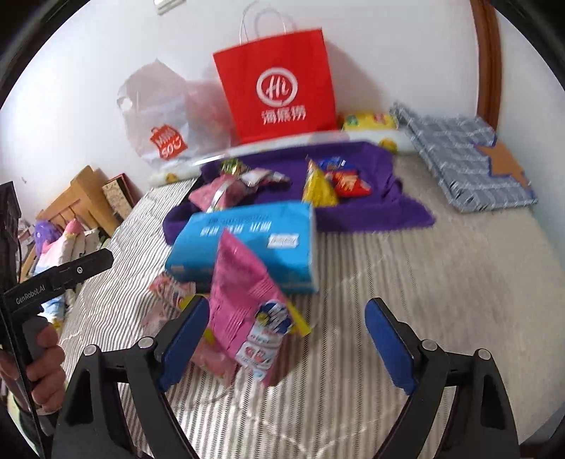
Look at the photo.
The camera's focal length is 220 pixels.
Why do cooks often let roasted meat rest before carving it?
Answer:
So it keeps more of its juices.
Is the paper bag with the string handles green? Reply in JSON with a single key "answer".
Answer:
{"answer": "no"}
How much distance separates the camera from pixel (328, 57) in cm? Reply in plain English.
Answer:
Pixel (328, 57) is at a depth of 37 centimetres.
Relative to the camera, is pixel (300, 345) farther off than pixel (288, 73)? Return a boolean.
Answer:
False
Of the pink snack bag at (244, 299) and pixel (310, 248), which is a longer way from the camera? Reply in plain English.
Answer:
Between the pink snack bag at (244, 299) and pixel (310, 248), the greater distance from the camera belongs to pixel (310, 248).
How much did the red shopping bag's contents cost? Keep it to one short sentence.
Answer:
I can't tell what they cost from the picture.
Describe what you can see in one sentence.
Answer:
Colourful snack packets sit in and around a blue box lined with purple material on a striped surface, with a red shopping bag and a clear plastic bag behind it, a folded patterned cloth to the right, and black gripper jaws in the foreground.
